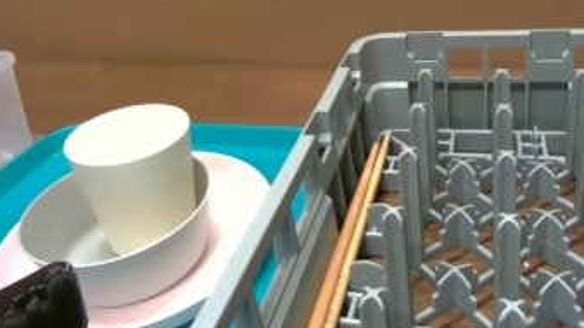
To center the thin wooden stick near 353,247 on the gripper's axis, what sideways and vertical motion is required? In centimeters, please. right: 0.2 cm, then down: 16.0 cm
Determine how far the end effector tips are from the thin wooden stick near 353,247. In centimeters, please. 25.6 cm
